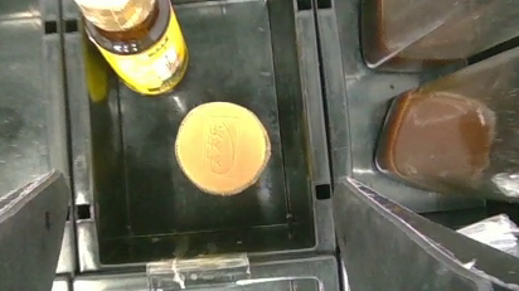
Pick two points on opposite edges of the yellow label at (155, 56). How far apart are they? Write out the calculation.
Physical span: about 3.7 cm
Edges: (118, 75), (184, 43)
Apparent span = sqrt((184 - 118)^2 + (75 - 43)^2) = 73 px
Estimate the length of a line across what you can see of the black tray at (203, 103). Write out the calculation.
Physical span: about 11.7 cm
Edges: (72, 115), (320, 94)
Apparent span = sqrt((320 - 72)^2 + (115 - 94)^2) = 249 px
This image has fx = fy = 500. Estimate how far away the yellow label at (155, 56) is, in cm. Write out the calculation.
Depth = focal length * physical span / apparent span = 500 * 3.7 / 73 = 25.3 cm
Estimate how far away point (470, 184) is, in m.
0.226
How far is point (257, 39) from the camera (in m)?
0.310
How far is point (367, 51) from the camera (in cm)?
30.2
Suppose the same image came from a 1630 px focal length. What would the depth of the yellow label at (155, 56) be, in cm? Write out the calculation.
Depth = focal length * physical span / apparent span = 1630 * 3.7 / 73 = 82.6 cm
